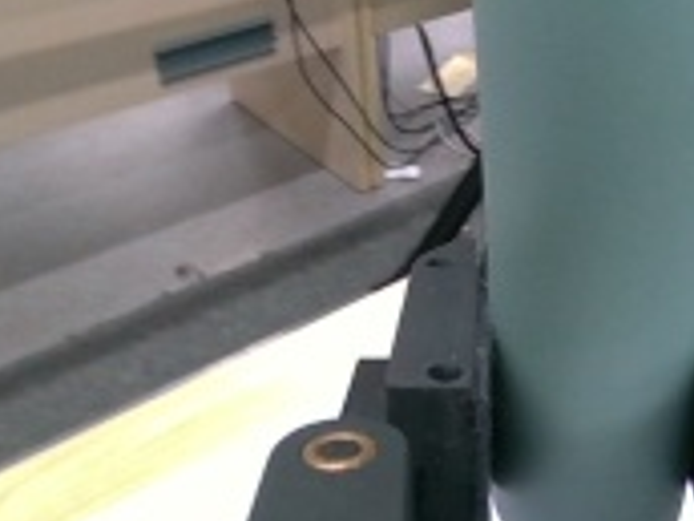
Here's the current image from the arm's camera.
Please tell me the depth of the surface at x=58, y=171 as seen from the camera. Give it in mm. 2006
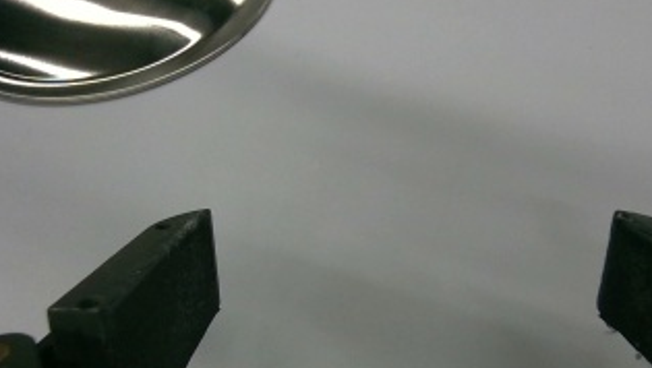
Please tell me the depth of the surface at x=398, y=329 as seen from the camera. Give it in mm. 115
